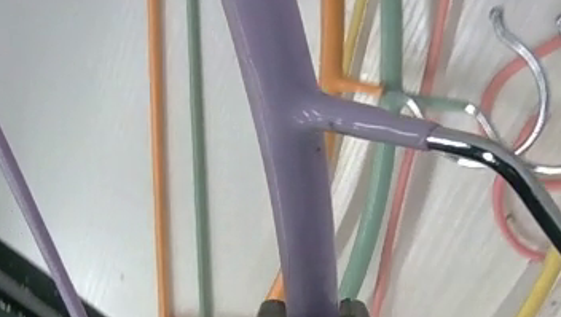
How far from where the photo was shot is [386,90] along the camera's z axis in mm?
293

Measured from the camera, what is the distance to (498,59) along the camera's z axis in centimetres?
27.2

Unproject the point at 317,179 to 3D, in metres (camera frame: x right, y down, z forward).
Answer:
(0.006, 0.003, 0.107)

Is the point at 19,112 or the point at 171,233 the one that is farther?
the point at 19,112

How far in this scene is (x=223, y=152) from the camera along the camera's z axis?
34.6 cm

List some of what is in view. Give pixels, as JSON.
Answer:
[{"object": "purple hanger", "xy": [303, 233]}]

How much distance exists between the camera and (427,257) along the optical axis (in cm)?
30.5

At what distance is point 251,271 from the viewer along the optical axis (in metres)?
0.35

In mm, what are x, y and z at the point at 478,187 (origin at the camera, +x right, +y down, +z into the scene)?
(84, 12, 287)

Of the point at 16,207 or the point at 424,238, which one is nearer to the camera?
the point at 424,238

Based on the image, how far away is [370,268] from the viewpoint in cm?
32.1

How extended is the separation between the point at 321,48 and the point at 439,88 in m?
0.05

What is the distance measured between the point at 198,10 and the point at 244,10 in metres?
0.24

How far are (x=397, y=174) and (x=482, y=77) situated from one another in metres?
0.06

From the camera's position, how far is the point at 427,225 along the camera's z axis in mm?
302

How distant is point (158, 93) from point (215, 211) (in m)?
0.07

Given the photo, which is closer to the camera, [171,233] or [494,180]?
[494,180]

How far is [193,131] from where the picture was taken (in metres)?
0.35
